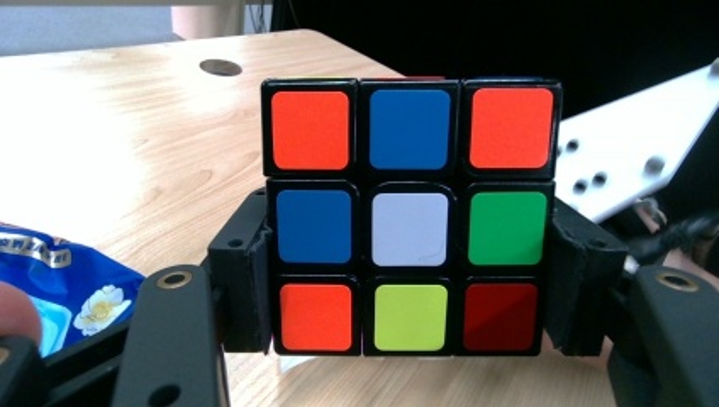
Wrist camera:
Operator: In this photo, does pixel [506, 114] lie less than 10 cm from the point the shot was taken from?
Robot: Yes.
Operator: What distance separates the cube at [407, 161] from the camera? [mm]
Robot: 78
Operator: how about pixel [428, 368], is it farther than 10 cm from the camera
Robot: Yes.
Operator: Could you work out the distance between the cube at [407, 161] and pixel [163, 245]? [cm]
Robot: 20.7
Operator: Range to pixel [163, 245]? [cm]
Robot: 23.2
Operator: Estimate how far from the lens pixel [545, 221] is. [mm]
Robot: 78
